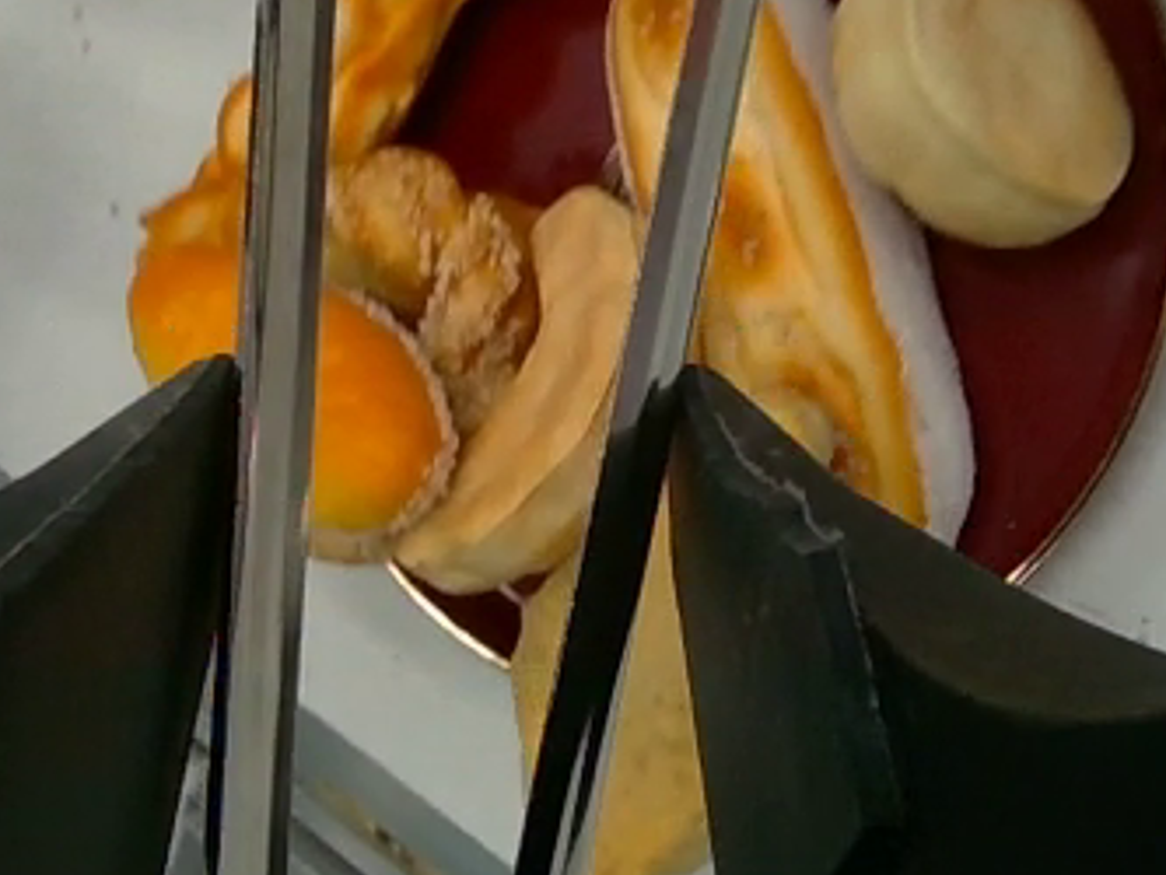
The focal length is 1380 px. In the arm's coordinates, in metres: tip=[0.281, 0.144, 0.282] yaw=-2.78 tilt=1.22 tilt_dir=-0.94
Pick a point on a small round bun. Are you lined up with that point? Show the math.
Small round bun: pixel (383, 456)
Where the gripper would land if lowered straight down: (1055, 503)
Gap right in the picture ≈ -0.132 m
Gap up in the picture ≈ 0.009 m
Picture right, in the arm's axes = (cos(yaw), sin(yaw)) = (cos(-2.78), sin(-2.78)) = (-0.935, -0.354)
Picture up, in the arm's axes = (-sin(yaw), cos(yaw)) = (0.354, -0.935)
Move = gap right × picture right + gap up × picture up = -0.132 × (-0.935, -0.354) + 0.009 × (0.354, -0.935) = (0.127, 0.038) m
Goal = tip + move = (0.281, 0.144) + (0.127, 0.038) = (0.408, 0.182) m
Length of the move = √(0.127² + 0.038²) = 0.133 m
Lined up (within 0.02 m)? 0.133 ≥ 0.02, so no
